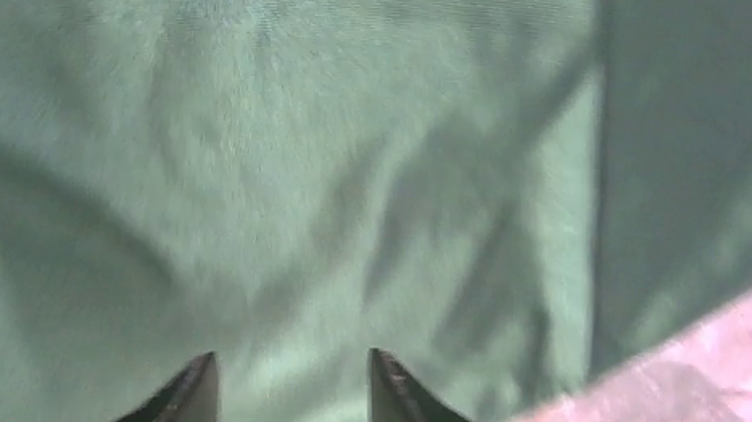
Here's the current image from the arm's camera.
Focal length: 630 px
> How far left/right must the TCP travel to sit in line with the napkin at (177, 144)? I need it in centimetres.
About 3 centimetres left.
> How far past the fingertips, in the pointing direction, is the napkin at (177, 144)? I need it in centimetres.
4 centimetres forward.
